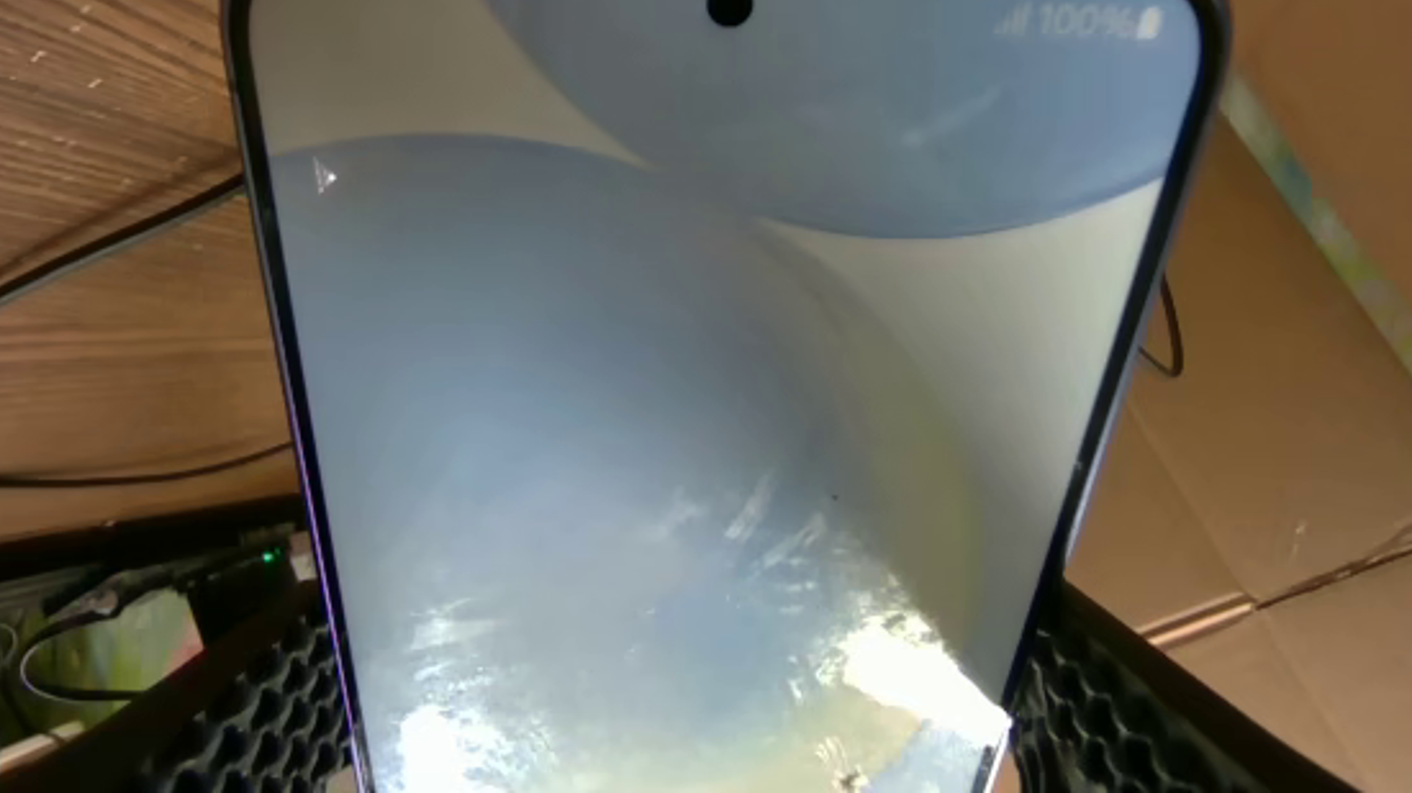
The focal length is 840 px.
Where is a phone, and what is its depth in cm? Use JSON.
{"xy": [720, 186], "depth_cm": 6.6}
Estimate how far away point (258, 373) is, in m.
0.350
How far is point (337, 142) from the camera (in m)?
0.067
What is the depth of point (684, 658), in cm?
8.8
